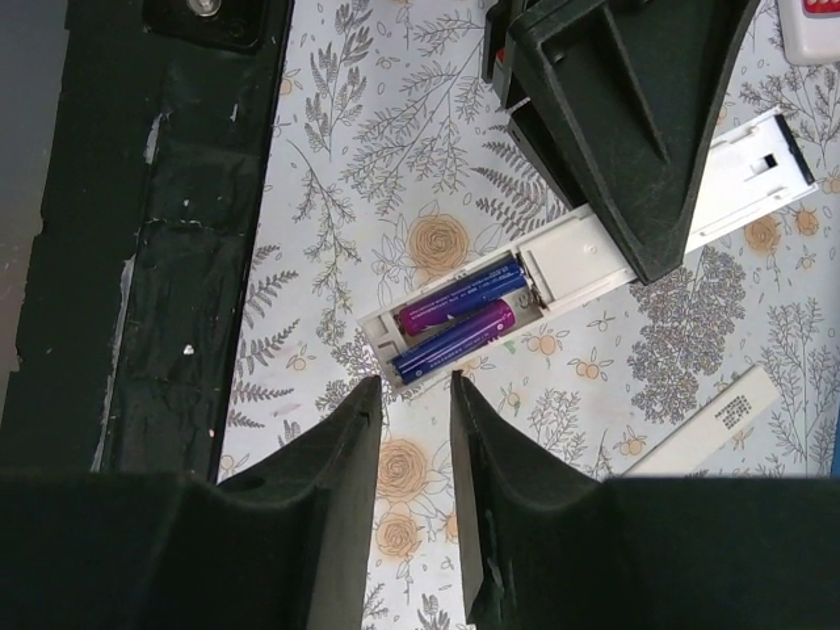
How far does the purple battery at (474, 292) extend at its longest? Tell me briefly.
The longest side of the purple battery at (474, 292) is approximately 1.7 in.
Guess how far the short white remote at (809, 49) is from the lens. Tell me briefly.
In this image, the depth of the short white remote at (809, 49) is roughly 14.3 in.
Width of the purple battery at (474, 292) please. Tell me briefly.
A gripper closing on the purple battery at (474, 292) needs an opening of about 0.4 in.
